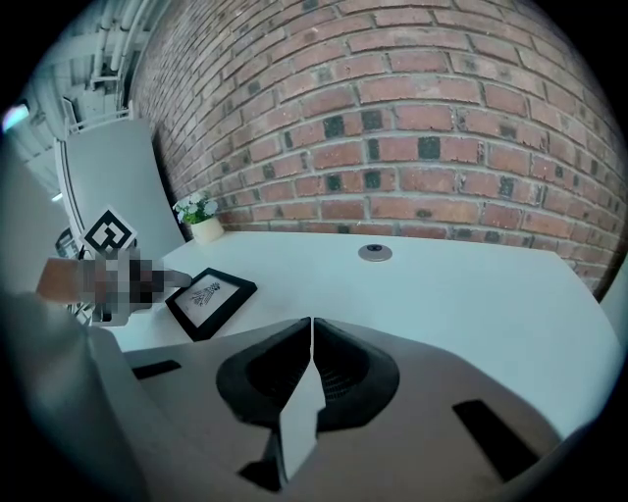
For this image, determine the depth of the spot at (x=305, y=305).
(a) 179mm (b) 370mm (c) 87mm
a

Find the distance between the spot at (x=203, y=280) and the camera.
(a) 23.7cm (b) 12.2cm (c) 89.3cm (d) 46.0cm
a

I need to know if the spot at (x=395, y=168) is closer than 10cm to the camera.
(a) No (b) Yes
a

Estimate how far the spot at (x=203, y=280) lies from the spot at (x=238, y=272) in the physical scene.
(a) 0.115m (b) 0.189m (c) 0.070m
c

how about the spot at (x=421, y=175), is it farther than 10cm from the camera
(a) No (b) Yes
b

